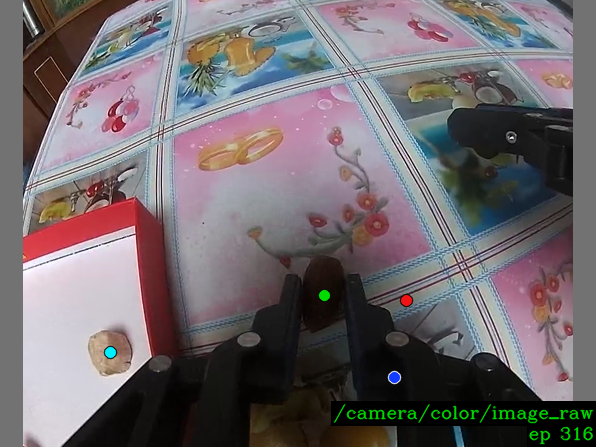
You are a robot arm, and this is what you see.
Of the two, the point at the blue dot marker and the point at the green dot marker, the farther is the point at the green dot marker.
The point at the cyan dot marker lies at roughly eleven centimetres from the camera.
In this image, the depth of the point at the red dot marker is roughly twelve centimetres.
